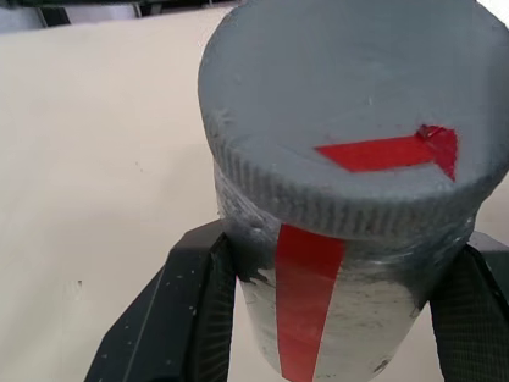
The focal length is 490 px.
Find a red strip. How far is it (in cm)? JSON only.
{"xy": [433, 144], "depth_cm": 6.0}
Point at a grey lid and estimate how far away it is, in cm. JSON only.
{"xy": [347, 55], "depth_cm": 6.8}
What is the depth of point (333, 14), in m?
0.073
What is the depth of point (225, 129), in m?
0.061
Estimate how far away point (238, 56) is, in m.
0.068
